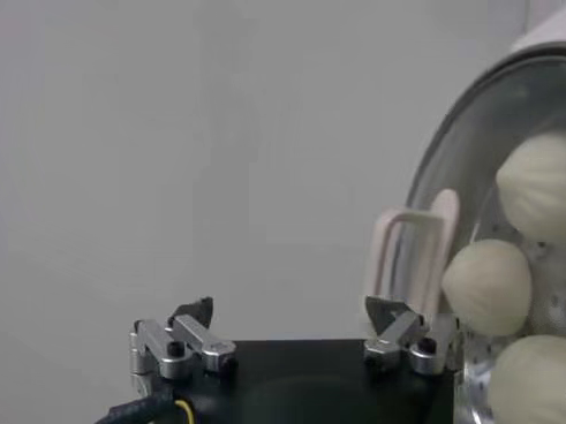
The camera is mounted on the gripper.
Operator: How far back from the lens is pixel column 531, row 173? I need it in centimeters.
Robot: 24.8
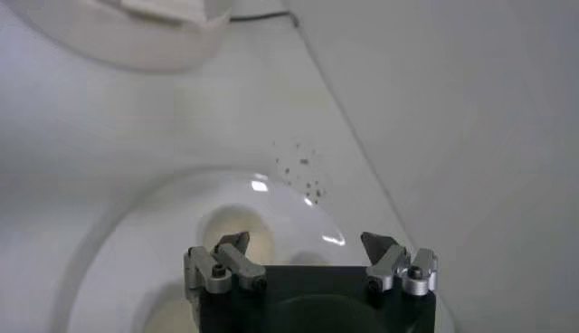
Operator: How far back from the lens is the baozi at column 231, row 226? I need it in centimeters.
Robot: 35.4
